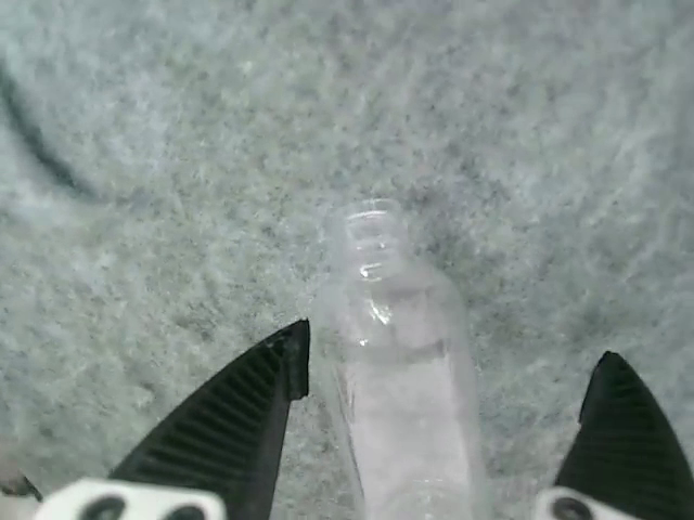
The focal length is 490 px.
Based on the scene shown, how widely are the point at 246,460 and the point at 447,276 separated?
0.299 feet

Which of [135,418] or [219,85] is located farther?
[135,418]

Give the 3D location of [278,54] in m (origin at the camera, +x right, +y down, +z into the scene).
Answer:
(-0.021, -0.056, 0.133)

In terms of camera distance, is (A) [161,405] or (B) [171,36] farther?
(A) [161,405]

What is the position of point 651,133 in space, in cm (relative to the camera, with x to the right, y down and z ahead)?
(8.6, -3.8, 14.4)

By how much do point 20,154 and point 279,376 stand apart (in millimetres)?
106

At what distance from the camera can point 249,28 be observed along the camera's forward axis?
0.432ft

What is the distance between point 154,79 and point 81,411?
0.413 ft

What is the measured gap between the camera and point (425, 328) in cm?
16.3

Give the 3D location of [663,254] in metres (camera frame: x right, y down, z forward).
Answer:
(0.099, -0.002, 0.160)

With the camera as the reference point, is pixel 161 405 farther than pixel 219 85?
Yes

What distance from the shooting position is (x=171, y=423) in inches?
3.65

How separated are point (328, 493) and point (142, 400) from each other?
0.081m

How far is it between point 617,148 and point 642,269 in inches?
1.69

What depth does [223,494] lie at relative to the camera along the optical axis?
0.080 m

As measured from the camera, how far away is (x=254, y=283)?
16.0cm

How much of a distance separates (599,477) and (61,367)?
0.176 m

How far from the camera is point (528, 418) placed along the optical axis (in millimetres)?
189

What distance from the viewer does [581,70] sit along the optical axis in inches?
5.39

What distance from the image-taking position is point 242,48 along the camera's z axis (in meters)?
0.133

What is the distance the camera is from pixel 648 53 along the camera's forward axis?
0.136m
